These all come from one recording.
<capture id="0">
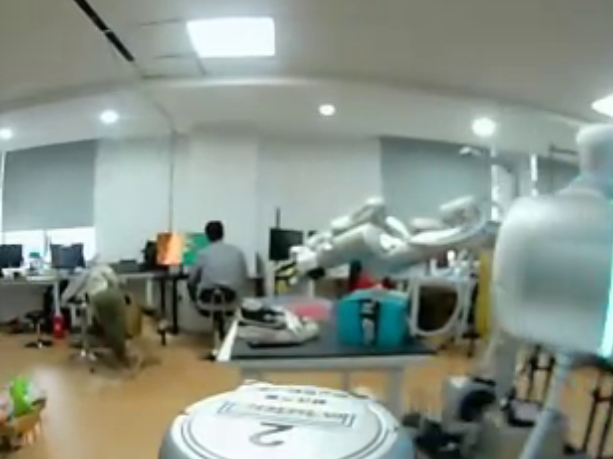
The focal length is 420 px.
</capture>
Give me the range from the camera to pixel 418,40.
2.92 m
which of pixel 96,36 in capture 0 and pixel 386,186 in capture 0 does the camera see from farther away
Pixel 386,186 in capture 0
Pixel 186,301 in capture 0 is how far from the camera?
4.42 m
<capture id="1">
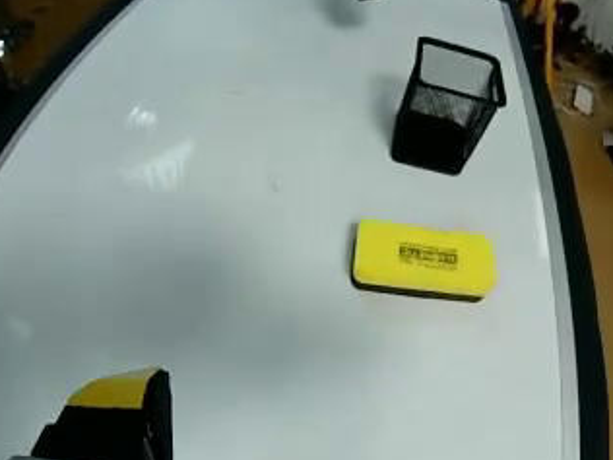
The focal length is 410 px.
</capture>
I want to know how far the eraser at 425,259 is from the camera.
0.29 m
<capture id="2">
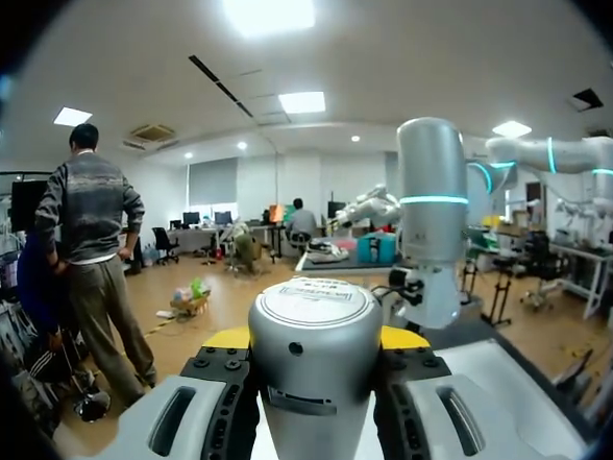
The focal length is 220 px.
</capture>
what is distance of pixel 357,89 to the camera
2.36 m
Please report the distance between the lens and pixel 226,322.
2.05 m
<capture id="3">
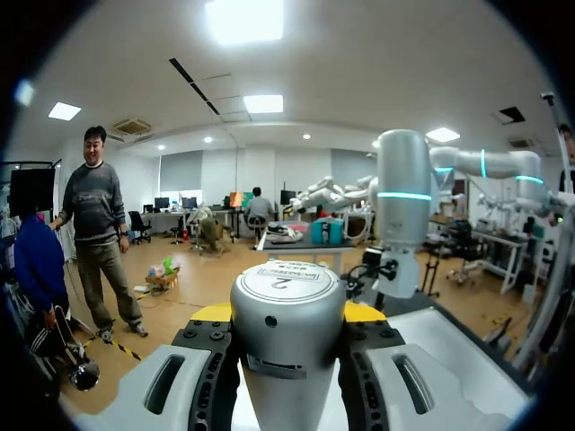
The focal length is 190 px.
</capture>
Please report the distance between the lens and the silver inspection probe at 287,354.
0.06 m
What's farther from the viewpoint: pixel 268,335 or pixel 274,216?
Pixel 274,216
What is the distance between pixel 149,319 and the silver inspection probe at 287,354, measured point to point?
2.04 m
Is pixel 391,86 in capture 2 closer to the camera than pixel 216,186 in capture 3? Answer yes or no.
Yes
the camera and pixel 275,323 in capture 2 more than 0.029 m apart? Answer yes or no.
Yes
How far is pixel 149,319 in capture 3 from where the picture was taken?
1.28 m
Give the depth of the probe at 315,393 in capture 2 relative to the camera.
0.06 m
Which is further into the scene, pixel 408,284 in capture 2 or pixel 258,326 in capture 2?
Pixel 408,284 in capture 2
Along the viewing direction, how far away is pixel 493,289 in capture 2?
2.18 m
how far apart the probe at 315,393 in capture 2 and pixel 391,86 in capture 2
3.00 m
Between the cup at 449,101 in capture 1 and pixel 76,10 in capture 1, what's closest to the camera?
The cup at 449,101 in capture 1
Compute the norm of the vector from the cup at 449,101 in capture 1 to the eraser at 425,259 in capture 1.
0.13 m
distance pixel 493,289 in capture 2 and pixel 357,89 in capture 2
3.29 m
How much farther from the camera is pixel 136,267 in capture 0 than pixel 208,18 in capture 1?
3.80 m
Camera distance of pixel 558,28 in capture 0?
2.32 m
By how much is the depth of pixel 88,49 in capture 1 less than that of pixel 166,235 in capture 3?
3.92 m
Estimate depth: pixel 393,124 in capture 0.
4.73 m
